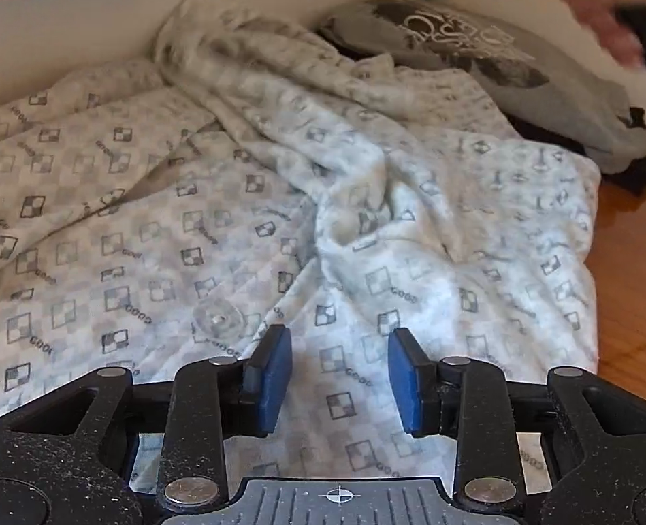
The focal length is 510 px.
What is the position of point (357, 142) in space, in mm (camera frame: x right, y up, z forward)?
(16, 55, 227)

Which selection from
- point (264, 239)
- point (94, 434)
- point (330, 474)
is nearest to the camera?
point (94, 434)

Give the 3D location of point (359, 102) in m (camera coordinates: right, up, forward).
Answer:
(0.021, 0.093, 0.284)

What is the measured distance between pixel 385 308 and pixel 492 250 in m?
0.060

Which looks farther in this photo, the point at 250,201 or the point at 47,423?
the point at 250,201

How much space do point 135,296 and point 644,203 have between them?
364 millimetres

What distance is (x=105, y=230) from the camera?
0.178 m

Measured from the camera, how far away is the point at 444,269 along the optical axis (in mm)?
160

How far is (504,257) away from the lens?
0.189 m

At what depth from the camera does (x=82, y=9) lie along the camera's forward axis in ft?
0.843

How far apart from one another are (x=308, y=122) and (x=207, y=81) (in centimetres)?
7.0

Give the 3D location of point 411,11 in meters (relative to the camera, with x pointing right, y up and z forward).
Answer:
(0.101, 0.288, 0.527)

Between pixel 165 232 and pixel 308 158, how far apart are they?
85mm

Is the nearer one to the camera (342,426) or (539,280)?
(342,426)

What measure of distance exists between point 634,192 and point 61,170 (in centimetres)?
38.7

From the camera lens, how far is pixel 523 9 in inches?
25.84

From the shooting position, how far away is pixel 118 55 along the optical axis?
11.92 inches

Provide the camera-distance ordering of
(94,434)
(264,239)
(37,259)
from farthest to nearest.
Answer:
(264,239)
(37,259)
(94,434)

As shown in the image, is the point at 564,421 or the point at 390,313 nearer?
the point at 564,421

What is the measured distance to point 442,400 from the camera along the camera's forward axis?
99 mm

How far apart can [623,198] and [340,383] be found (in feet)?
0.974

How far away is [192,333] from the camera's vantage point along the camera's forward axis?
0.152 meters

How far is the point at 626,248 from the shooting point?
0.888 feet
